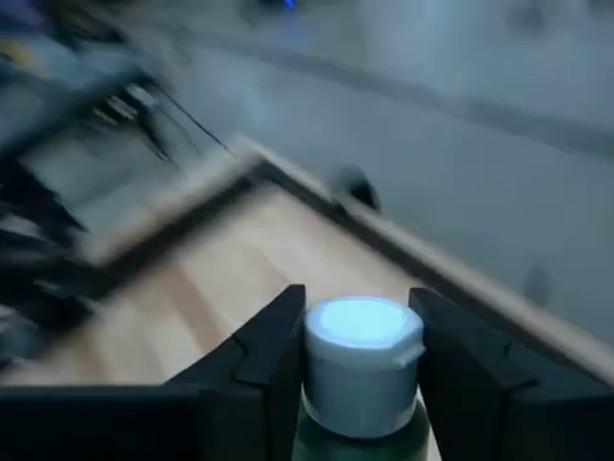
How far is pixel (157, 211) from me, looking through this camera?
I'd estimate 2.2ft.

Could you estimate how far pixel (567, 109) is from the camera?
6.6ft.

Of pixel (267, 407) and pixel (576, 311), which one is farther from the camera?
Pixel (576, 311).

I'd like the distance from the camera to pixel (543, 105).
That's 6.9ft.

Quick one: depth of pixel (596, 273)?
Around 4.5ft.

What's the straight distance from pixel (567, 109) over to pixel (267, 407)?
Close to 8.0ft.

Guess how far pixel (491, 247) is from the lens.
5.2ft.

